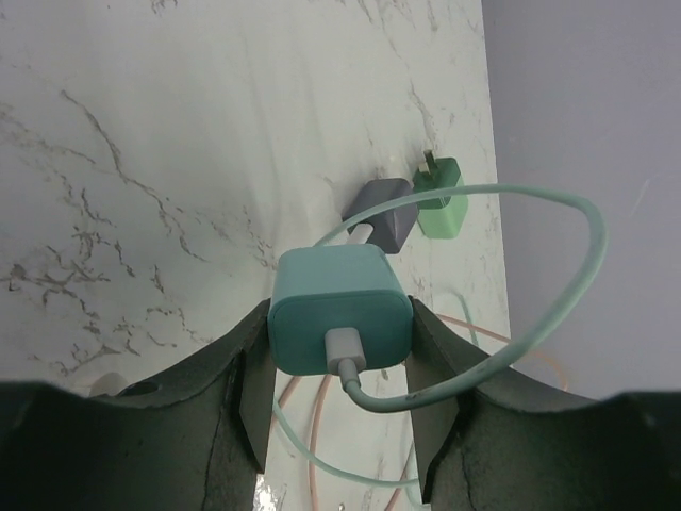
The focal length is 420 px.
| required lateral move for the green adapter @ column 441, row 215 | right |
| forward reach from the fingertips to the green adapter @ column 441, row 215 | 12.3 centimeters |
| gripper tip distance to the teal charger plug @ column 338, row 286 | 2.9 centimeters |
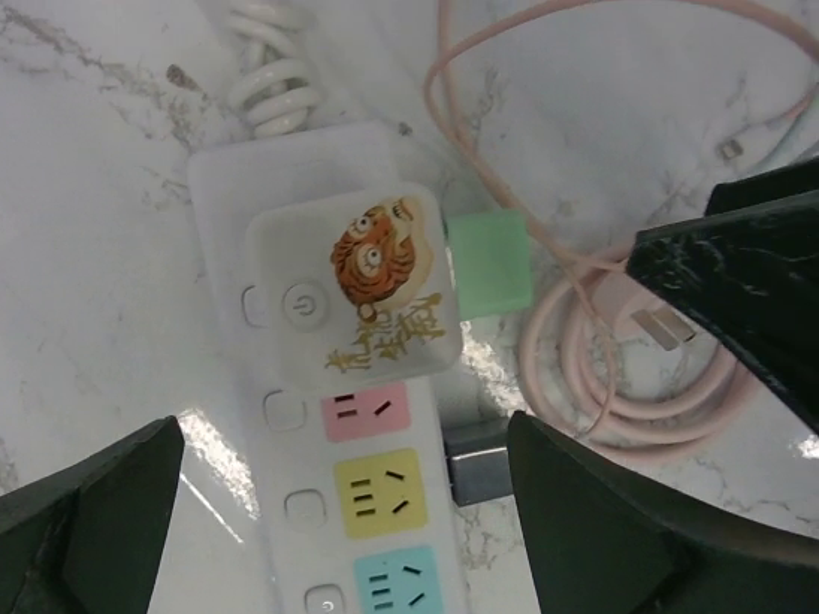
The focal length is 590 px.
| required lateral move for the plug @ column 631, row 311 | right |
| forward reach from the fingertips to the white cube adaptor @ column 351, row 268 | 4.5 centimeters |
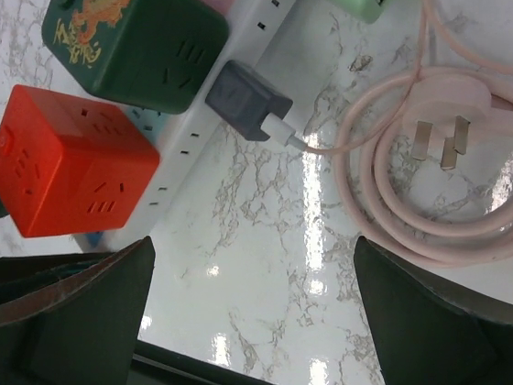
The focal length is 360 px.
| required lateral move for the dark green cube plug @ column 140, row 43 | left |
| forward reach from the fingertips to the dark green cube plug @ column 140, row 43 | 6.1 centimeters |
